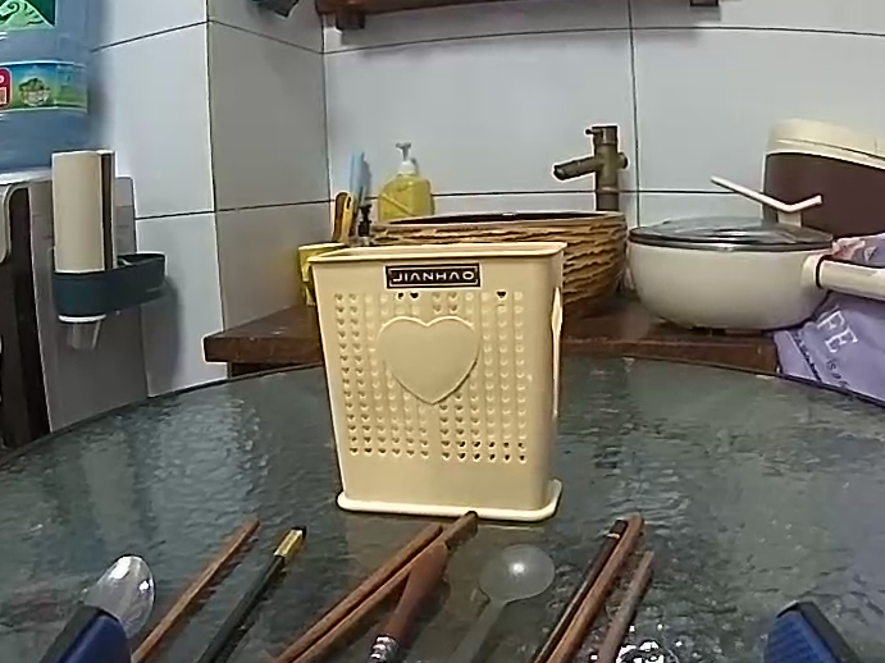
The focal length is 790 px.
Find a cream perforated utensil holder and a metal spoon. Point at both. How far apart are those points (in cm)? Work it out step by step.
Cream perforated utensil holder: pixel (438, 343), depth ≈ 44.0 cm
Metal spoon: pixel (516, 574), depth ≈ 36.9 cm
Gap across the image ≈ 11.9 cm
Depth gap = 44.0 - 36.9 = 7.1 cm
Straight-line distance = √(gap across the image² + depth gap²) = √(11.9² + 7.1²) = 13.9 cm
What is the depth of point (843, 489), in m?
0.468
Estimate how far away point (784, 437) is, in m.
0.573
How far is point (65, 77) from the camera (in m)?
1.029
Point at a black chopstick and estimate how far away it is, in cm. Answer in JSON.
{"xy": [288, 545], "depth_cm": 42.1}
